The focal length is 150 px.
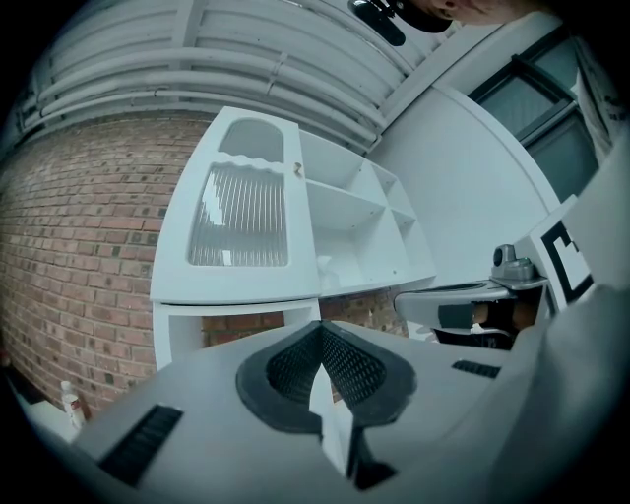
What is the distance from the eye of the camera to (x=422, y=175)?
3.104 ft

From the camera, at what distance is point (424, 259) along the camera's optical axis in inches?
26.35

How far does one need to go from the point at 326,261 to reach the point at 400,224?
1.858 feet

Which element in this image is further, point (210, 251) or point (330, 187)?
point (330, 187)

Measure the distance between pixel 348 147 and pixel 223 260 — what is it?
149.6 centimetres

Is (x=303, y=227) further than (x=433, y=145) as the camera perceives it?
No

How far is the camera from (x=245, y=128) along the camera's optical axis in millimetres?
368

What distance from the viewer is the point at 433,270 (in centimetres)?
63.2

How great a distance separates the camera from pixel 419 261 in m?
0.683

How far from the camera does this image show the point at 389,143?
1180mm

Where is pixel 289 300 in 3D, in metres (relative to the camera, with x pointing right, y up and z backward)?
(-0.052, -0.091, -0.264)

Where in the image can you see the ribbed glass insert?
(241,229)

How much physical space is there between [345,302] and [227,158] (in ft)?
2.298

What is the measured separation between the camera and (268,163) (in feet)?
1.120

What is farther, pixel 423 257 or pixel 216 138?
pixel 423 257

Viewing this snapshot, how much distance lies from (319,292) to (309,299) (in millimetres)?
23

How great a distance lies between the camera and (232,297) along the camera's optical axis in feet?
0.692

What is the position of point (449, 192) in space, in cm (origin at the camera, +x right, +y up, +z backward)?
(90.2, 40.5, -78.6)
